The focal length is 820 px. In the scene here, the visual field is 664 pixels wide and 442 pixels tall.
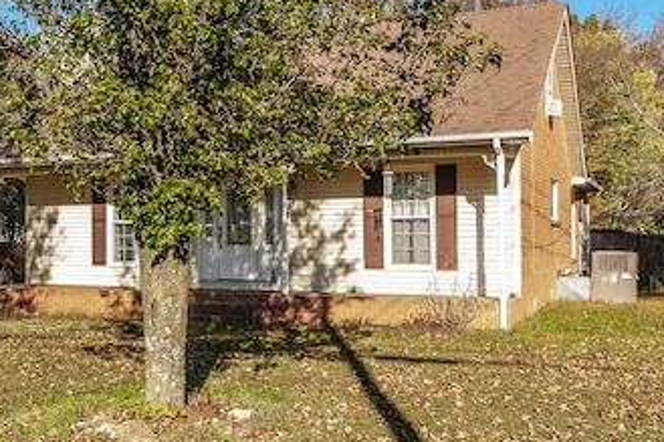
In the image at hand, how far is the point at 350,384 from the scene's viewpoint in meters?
8.79

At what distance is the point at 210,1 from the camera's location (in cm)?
552

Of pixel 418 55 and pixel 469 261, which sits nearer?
pixel 418 55

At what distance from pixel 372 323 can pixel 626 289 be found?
5.59m

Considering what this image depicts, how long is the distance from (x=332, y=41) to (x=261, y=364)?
15.1ft

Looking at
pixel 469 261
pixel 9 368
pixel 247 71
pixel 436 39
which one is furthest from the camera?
pixel 469 261

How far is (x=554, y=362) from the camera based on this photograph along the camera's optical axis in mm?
10268

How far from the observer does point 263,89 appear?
5883mm

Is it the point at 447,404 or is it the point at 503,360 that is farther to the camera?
the point at 503,360

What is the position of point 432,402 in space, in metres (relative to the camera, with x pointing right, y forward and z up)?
(0.94, 8.04, -1.71)

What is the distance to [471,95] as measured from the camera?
1392 centimetres

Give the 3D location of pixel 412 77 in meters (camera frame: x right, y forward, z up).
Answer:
(0.69, 7.18, 1.24)

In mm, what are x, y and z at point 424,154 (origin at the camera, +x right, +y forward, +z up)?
(1453, 13306, 1069)

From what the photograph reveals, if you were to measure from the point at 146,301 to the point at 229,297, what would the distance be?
713cm

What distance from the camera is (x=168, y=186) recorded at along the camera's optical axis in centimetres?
550

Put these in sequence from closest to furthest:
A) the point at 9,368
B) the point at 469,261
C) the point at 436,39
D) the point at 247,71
the point at 247,71 < the point at 436,39 < the point at 9,368 < the point at 469,261

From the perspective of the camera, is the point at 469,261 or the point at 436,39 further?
the point at 469,261

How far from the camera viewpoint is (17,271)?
78.9 ft

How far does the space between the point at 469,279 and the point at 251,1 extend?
8.35 meters

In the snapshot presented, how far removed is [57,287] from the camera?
15386mm

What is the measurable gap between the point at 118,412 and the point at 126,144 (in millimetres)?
2491

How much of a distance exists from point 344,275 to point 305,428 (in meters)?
7.35

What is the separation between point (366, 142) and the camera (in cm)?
698
